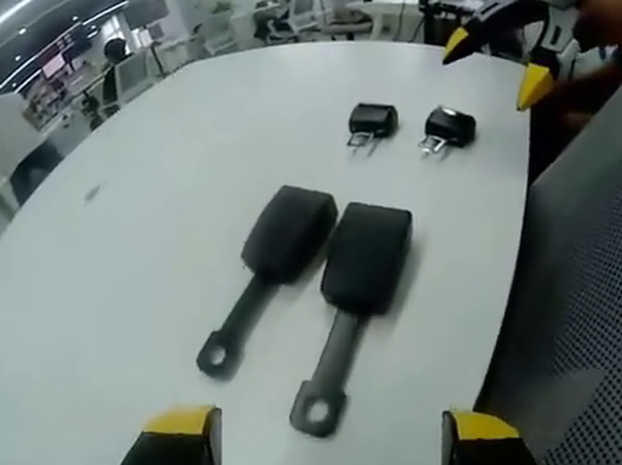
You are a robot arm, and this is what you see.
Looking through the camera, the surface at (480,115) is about 32.8 centimetres away.
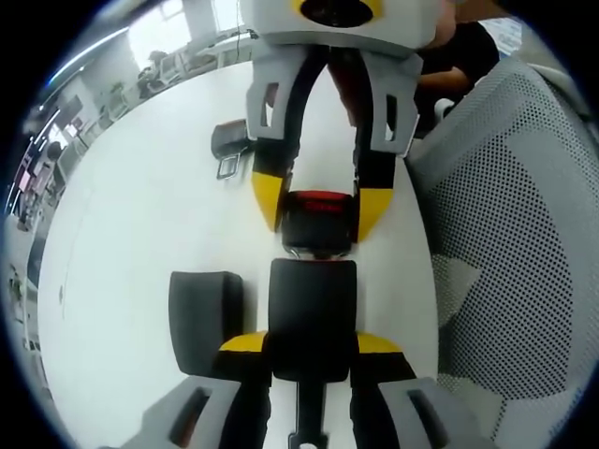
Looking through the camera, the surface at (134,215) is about 16.1 centimetres away.
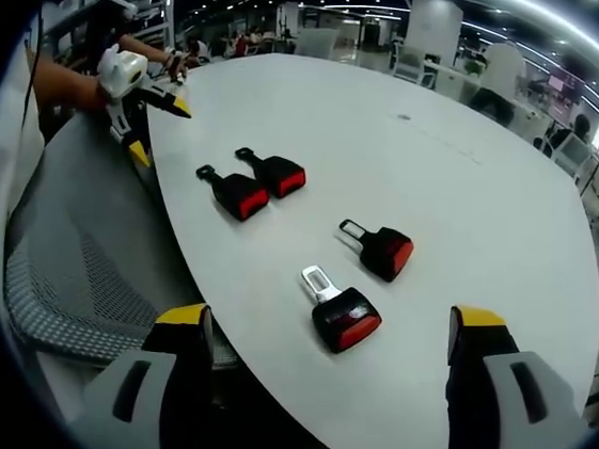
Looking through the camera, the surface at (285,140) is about 44.7 centimetres away.
